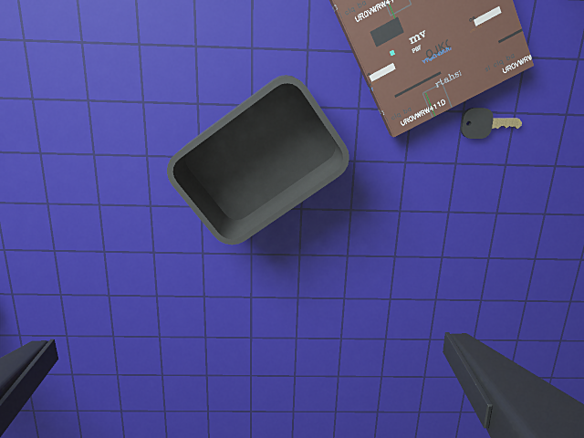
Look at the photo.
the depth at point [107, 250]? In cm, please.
~41.2 cm
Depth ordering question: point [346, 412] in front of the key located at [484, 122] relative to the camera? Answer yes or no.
no
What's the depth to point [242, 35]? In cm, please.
~35.9 cm
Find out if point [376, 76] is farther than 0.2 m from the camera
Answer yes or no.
yes
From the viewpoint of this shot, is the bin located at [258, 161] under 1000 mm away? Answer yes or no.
yes
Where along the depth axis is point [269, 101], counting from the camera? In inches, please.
~14.7 in
